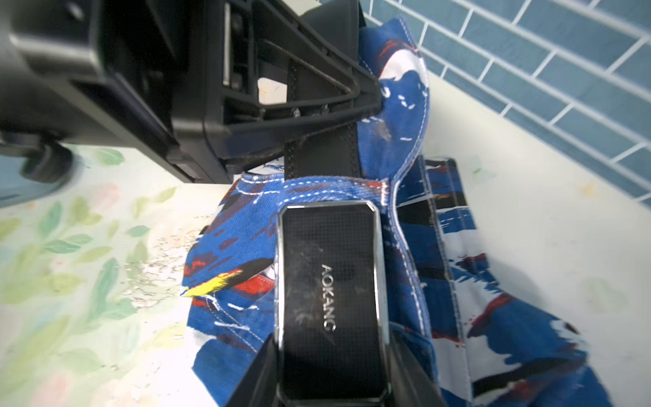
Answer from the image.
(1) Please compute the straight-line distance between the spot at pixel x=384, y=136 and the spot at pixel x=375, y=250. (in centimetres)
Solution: 5.5 cm
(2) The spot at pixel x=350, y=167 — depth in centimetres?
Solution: 10.7 cm
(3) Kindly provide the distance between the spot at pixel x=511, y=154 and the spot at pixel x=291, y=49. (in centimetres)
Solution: 39.2 cm
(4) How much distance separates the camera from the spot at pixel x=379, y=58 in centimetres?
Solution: 12.4 cm
